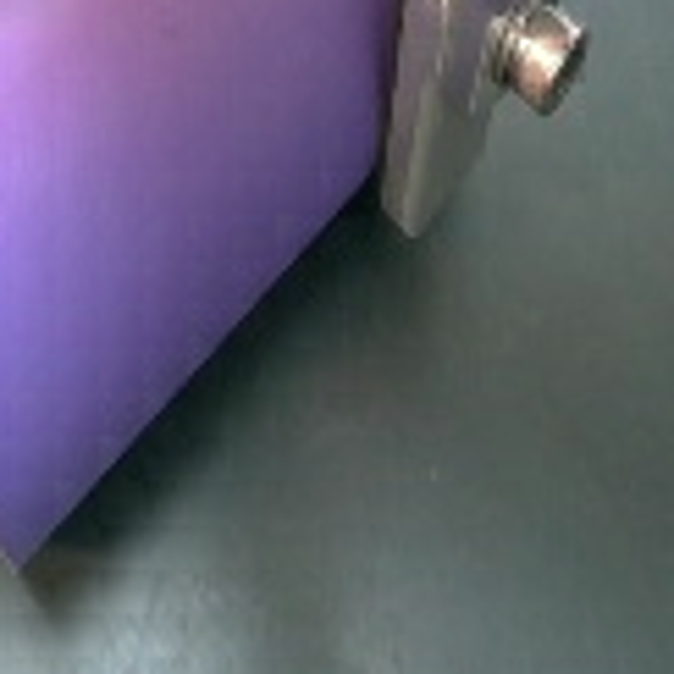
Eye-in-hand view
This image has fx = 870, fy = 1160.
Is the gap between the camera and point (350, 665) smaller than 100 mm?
no
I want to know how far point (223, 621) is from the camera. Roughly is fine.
129 mm or so.
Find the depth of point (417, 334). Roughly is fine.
Somewhere near 148 mm.
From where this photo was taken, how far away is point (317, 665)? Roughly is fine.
That's 129 mm.
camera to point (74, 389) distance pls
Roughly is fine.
Maybe 113 mm.
